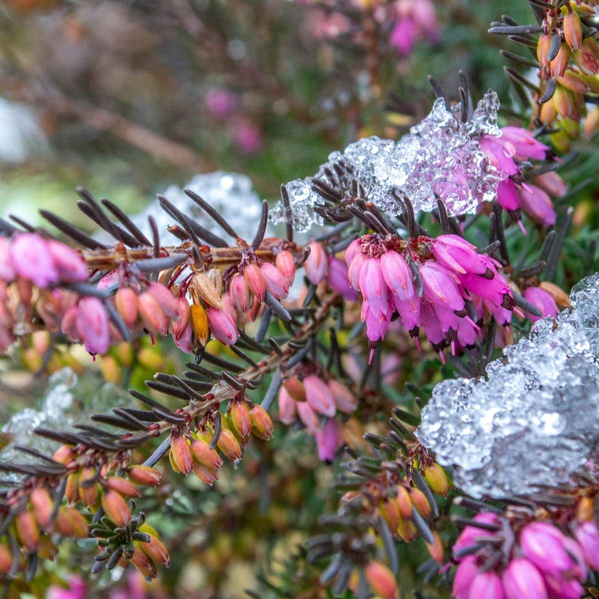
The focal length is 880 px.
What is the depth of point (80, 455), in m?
0.10
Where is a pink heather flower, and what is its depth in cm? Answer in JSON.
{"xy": [374, 288], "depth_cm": 9.7}
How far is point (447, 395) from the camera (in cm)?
10.4
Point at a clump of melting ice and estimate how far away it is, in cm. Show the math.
Location: (414, 166)
Endpoints: (270, 211), (498, 134)
Span in the image = √((498 - 270)² + (211 - 134)²) = 241 px
True span ≈ 3.0 cm
Depth = focal length · true span / span in the image = 880 · 3.0 / 241 = 11.0 cm
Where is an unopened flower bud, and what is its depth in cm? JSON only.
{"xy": [199, 323], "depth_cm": 10.1}
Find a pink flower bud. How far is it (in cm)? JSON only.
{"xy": [93, 325], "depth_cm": 9.1}
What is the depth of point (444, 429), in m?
0.10
